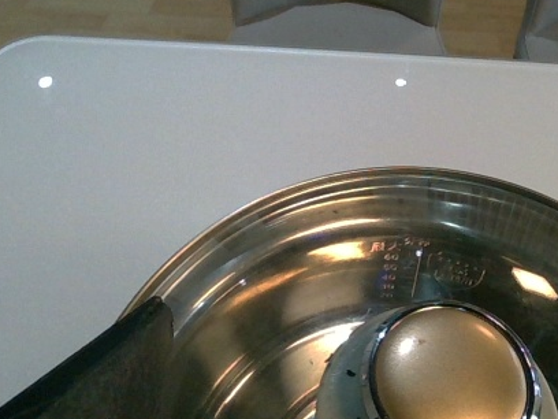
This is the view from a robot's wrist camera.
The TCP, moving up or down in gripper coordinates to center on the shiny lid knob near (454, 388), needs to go 32 mm down.
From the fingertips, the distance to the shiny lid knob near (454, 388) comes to 38 mm.
